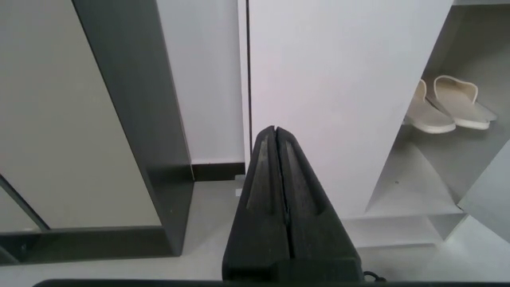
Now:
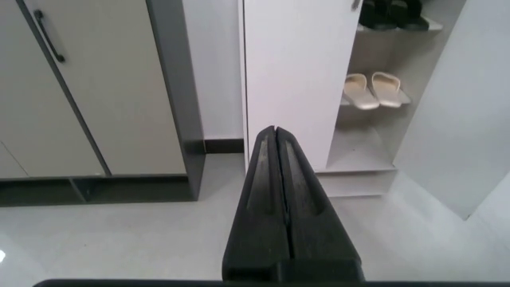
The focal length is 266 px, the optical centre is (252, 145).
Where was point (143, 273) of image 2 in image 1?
out of view
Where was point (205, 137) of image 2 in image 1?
[192, 161]
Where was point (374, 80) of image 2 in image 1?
[436, 87]
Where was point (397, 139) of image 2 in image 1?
[468, 172]
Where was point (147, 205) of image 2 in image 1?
[110, 263]
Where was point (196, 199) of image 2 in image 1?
[179, 253]
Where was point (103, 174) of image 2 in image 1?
[36, 229]
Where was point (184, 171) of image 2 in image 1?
[157, 219]
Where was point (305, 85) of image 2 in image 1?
[349, 100]
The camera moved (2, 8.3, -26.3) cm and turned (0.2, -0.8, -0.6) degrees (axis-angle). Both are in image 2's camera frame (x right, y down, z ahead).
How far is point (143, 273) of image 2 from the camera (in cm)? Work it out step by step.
Same point in image 1: out of view, so can't triangulate
Depth by eye ≈ 75.4 cm
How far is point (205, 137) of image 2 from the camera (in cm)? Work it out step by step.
Same point in image 1: (192, 161)
Lens distortion: small
Without the rotation = (192, 161) rotated by (-0.2, 0.8, 0.6) degrees = (196, 161)
Disparity in y = 161 - 137 = 24 px
Pixels from centre = 161 - 145 = 16 px
Depth = (focal length · move down - pixels from centre · move ahead) / disparity = (266 · 8.3 - 16 · (-26.3)) / 24 = (2207.8 - (-420.8)) / 24 = 2628.6 / 24 = 109.5 cm
